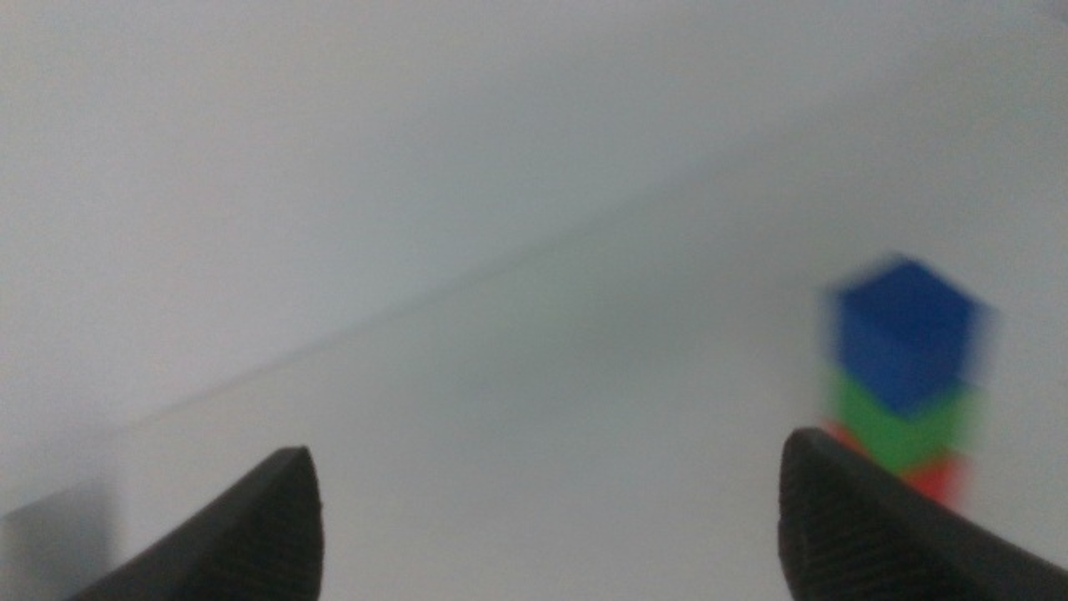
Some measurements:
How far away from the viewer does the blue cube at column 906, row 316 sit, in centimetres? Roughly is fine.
about 35 cm
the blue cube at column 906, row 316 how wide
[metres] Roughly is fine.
about 0.07 m
